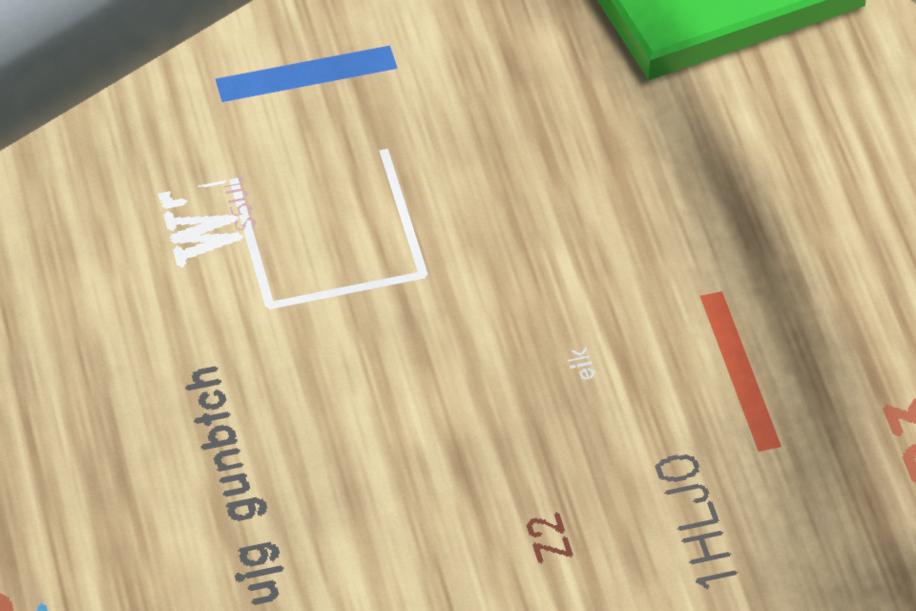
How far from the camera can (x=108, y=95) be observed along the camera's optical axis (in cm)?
140.6

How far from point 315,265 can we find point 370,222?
0.091 ft

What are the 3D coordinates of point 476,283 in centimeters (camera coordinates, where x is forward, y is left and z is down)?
(134.9, -0.7, -0.8)

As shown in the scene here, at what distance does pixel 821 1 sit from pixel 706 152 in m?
0.078

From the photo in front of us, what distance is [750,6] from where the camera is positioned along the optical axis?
55.59 inches

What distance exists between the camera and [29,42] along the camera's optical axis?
0.720 metres

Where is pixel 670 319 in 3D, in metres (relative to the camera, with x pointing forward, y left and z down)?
(1.339, -0.075, 0.005)

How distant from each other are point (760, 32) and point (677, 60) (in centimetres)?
3.4

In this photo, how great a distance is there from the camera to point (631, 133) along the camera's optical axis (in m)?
1.393

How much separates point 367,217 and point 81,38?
2.123ft

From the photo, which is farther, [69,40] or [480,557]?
[480,557]

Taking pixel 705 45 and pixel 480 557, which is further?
pixel 705 45

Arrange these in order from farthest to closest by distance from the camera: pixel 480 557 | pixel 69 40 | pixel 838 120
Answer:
pixel 838 120 → pixel 480 557 → pixel 69 40

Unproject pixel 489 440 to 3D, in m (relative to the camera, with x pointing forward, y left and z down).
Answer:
(1.306, -0.011, 0.046)

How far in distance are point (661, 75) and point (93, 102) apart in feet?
0.691

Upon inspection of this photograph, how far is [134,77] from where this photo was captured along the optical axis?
1412mm

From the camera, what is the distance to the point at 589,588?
4.158 ft

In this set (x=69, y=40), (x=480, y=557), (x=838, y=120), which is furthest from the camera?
(x=838, y=120)

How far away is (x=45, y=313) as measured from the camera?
1.342 m

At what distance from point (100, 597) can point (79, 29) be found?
22.33 inches

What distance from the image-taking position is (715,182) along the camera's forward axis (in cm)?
137.8

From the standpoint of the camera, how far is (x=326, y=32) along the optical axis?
1.425 meters
